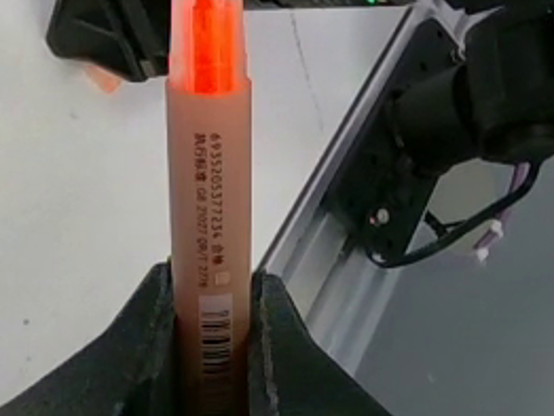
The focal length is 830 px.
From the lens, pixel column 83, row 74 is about 44.0 cm away.
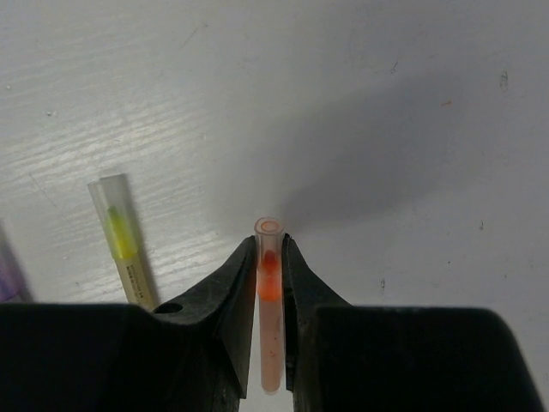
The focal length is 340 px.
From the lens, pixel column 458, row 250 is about 18.6 cm away.
